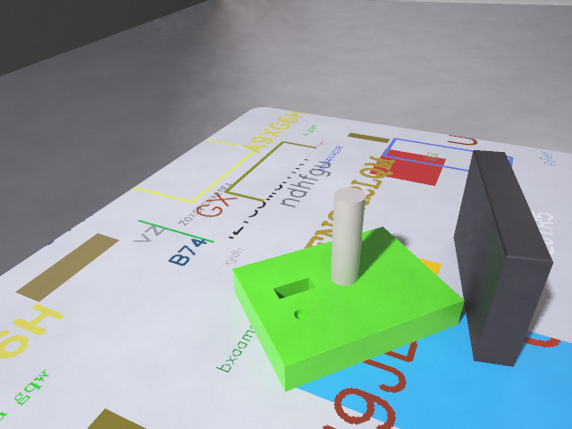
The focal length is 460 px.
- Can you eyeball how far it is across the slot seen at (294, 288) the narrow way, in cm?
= 1
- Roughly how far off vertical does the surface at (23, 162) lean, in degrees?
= 90
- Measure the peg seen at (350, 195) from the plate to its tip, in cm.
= 5
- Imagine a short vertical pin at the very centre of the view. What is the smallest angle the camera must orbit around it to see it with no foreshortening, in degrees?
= 33
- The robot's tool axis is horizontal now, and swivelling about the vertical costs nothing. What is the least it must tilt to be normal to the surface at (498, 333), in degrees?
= 0
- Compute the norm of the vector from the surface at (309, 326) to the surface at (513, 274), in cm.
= 10
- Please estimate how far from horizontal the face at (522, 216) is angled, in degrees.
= 0
